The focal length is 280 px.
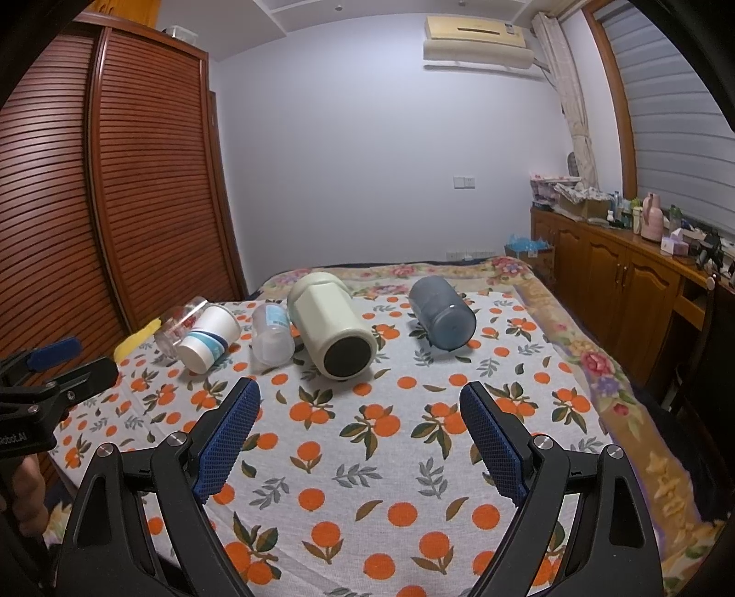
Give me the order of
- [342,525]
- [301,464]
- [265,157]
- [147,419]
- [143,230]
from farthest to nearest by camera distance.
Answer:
[265,157] > [143,230] > [147,419] > [301,464] > [342,525]

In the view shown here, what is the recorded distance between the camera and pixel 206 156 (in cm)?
111.0

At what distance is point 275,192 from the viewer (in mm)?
2175

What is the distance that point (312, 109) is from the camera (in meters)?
1.838

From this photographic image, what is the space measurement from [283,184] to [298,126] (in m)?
0.515

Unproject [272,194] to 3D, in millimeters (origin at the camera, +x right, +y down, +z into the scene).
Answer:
(-744, -938, 2186)

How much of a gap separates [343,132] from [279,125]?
546 mm

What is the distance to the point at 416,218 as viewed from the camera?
7.011 feet

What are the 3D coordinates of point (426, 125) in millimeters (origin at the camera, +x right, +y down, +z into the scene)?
(511, -1375, 1800)

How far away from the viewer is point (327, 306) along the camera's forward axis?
31.9 centimetres

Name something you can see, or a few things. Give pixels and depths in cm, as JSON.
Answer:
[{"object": "paper cup", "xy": [207, 338], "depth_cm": 33.4}, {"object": "floral blanket", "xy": [597, 368], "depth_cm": 56.3}]

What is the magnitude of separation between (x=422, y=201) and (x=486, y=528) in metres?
2.202

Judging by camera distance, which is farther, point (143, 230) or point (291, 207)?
point (291, 207)

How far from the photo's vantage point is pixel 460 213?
2.069 m

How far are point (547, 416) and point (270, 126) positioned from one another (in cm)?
251.0

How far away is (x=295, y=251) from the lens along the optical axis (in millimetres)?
2383

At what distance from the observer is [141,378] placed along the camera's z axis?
1.071 feet

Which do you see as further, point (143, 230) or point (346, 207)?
point (346, 207)
